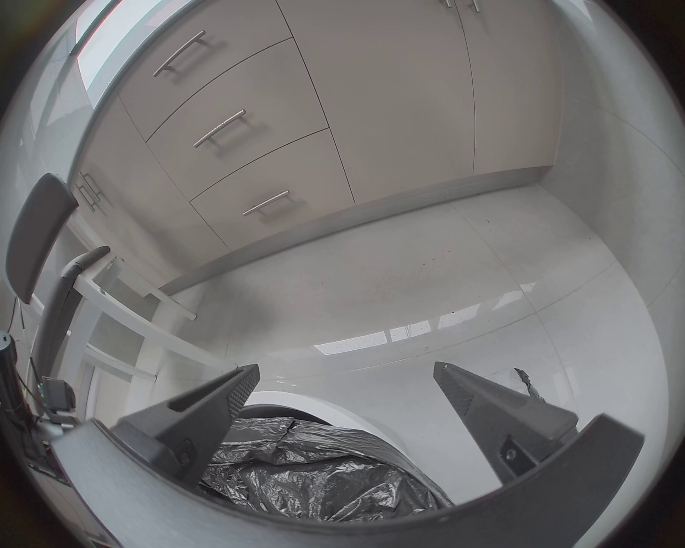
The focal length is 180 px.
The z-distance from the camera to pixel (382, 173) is 0.439 meters.
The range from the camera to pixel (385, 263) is 0.490 meters.
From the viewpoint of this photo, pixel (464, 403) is 0.061 meters away.
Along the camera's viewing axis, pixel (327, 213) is 0.521 meters out.
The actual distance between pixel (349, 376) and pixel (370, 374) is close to 0.043 meters.
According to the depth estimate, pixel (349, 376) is 0.341 meters from the camera.
